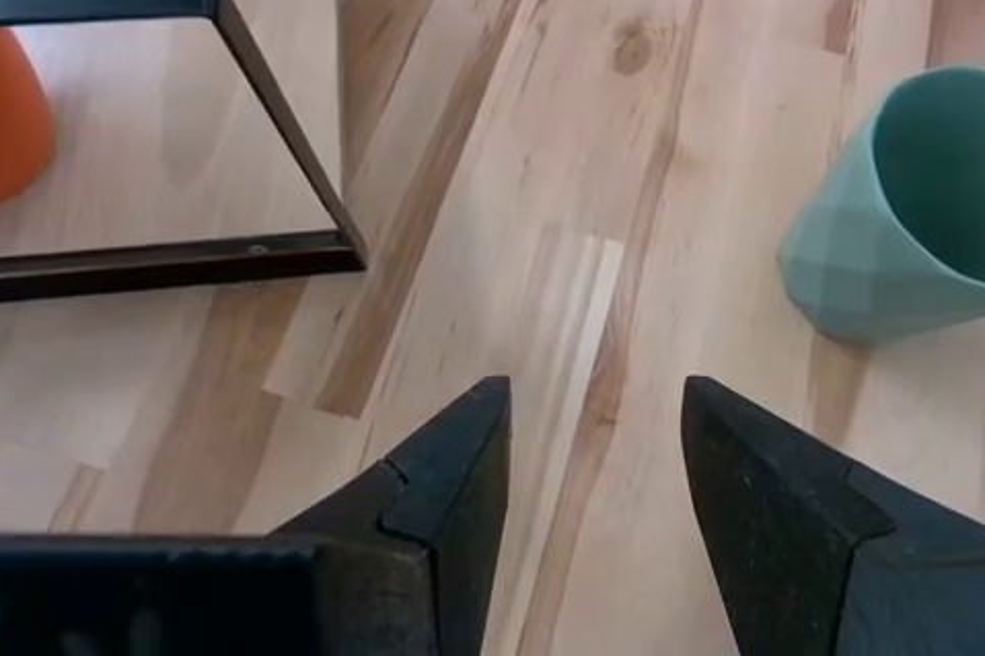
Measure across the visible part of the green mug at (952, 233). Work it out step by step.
True span: about 8.8 cm
Edge pixels: (906, 80), (978, 317)
Span in the image = sqrt((978 - 906)^2 + (317 - 80)^2) = 248 px
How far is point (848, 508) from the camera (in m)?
0.06
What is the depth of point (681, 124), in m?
0.34
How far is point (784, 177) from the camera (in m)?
0.33
